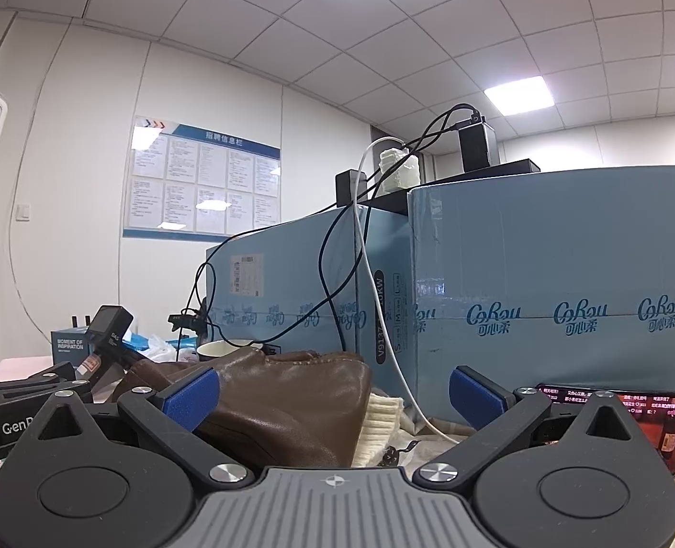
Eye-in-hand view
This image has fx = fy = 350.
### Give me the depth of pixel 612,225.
25.3 centimetres

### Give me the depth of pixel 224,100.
230.4 centimetres

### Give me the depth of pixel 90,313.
162.0 centimetres

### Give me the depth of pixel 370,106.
313.1 centimetres

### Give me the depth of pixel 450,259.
34.0 centimetres

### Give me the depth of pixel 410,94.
287.9 centimetres

